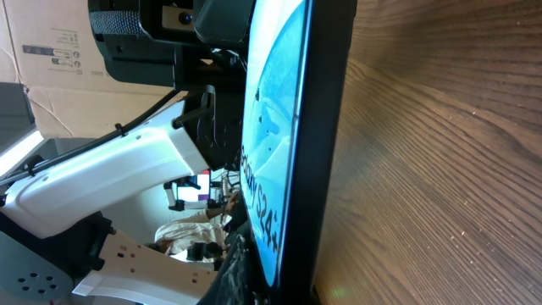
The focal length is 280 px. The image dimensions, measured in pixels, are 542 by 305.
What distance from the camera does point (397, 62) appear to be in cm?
28.2

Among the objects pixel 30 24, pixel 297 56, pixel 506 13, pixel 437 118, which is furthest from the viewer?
pixel 30 24

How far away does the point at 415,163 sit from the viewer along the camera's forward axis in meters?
0.252

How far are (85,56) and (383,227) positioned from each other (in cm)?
91.8

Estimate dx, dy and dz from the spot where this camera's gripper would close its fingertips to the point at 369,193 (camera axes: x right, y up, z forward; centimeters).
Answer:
(11.9, -1.5, 22.8)

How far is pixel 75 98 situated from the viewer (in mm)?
861

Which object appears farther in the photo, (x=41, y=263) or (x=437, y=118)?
(x=41, y=263)

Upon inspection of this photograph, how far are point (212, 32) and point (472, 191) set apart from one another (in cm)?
20.5

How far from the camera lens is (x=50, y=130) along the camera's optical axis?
90.7 cm

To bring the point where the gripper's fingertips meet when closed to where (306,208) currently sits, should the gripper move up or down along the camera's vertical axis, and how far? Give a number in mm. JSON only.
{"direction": "up", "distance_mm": 23}

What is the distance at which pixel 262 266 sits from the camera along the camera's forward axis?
0.238ft

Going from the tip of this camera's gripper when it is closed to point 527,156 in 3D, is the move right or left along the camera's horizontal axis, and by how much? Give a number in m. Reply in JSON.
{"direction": "right", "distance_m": 0.155}

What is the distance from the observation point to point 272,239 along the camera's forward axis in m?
0.066

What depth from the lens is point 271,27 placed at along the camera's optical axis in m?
0.076

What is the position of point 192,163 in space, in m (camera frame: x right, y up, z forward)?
(-0.067, -0.010, 0.242)

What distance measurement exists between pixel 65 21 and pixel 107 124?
0.313 m

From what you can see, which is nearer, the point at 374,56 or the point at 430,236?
the point at 430,236

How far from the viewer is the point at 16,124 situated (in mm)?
3270

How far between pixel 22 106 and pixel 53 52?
3.282m

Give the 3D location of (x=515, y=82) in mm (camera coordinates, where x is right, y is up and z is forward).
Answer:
(155, 43, 172)

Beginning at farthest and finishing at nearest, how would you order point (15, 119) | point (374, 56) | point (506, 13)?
point (15, 119) > point (374, 56) > point (506, 13)

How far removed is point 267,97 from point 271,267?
0.146 feet

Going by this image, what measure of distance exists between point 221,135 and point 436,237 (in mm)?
197

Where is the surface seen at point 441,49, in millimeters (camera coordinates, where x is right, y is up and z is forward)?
(145, 85, 228)

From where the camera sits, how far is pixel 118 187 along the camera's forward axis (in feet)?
0.827

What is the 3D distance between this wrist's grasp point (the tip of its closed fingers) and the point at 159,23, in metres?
0.112

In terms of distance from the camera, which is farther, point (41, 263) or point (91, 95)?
point (91, 95)
